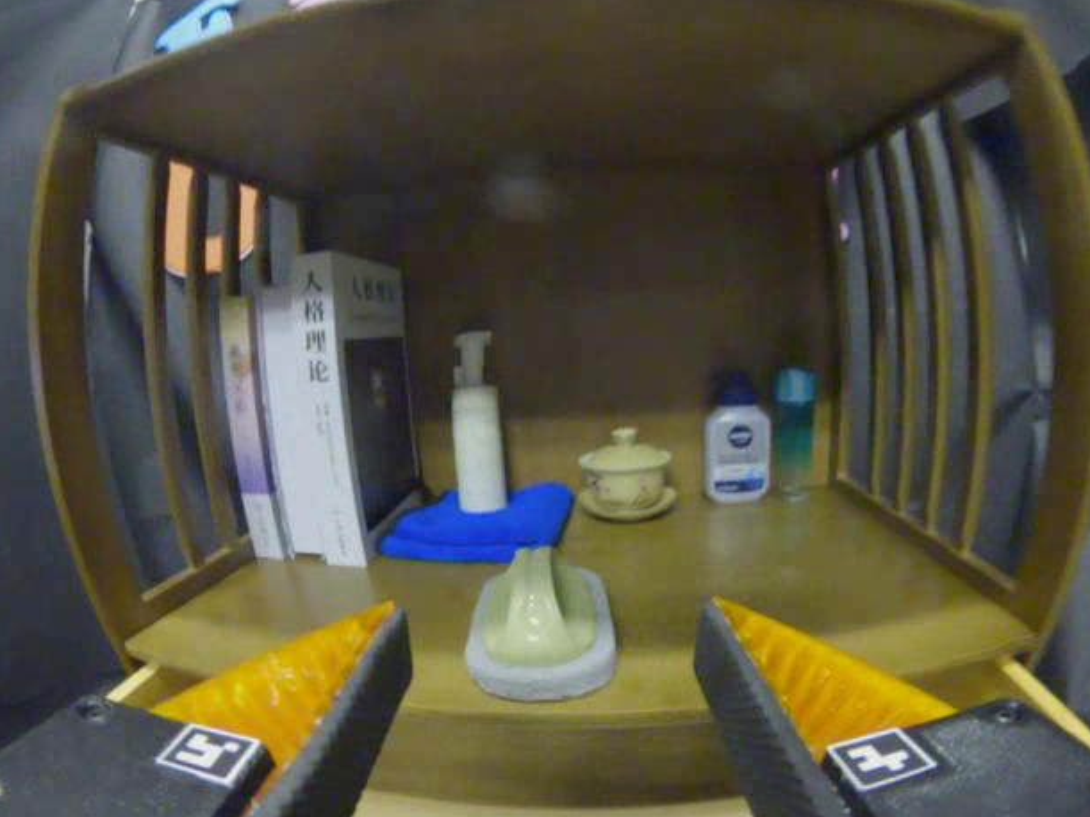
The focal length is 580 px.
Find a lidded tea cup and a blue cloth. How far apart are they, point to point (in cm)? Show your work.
Lidded tea cup: pixel (628, 473), depth ~ 47.6 cm
Blue cloth: pixel (477, 527), depth ~ 43.8 cm
Difference across the image ~ 13.0 cm
Depth difference = 47.6 - 43.8 = 3.8 cm
Total distance = sqrt(difference across the image**2 + depth difference**2) = sqrt(13.0**2 + 3.8**2) = 13.5 cm
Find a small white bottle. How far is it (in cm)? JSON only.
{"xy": [737, 445], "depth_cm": 50.7}
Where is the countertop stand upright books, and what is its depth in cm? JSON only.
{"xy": [322, 425], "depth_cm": 40.2}
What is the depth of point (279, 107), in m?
0.298
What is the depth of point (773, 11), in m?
0.216
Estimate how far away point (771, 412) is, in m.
0.531
